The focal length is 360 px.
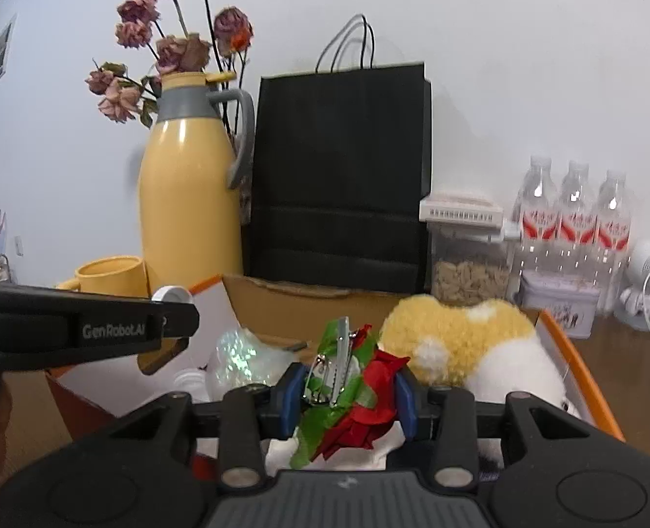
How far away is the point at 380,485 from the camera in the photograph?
0.052 metres

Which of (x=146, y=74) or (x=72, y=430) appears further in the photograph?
(x=146, y=74)

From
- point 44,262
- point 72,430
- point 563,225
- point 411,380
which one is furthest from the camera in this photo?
point 44,262

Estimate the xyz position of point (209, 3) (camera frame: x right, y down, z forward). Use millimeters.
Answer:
(-251, -551, 591)

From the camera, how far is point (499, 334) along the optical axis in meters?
0.188

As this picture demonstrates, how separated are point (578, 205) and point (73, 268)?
1.295 m

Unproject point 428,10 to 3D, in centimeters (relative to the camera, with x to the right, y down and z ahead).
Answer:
(15.7, -41.1, 46.3)

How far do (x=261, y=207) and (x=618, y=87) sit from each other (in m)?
0.600

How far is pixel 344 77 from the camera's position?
44.6 cm

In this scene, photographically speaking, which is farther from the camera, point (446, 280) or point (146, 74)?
point (146, 74)

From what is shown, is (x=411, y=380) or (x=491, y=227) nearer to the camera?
(x=411, y=380)

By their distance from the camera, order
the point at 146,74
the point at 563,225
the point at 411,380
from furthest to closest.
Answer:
the point at 146,74 > the point at 563,225 > the point at 411,380

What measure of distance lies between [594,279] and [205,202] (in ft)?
1.777

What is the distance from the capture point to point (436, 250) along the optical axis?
437 mm

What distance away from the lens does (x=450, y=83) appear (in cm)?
48.5

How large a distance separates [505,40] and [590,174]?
24.5cm

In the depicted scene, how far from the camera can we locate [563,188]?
1.447ft

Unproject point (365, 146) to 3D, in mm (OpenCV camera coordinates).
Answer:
(51, -153, 452)

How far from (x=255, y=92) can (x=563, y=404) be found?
0.645 metres

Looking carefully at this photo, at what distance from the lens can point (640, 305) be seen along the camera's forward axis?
0.391 meters

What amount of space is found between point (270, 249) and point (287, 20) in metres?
0.420

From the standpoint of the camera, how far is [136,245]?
0.816 meters

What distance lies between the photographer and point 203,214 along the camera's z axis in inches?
16.44
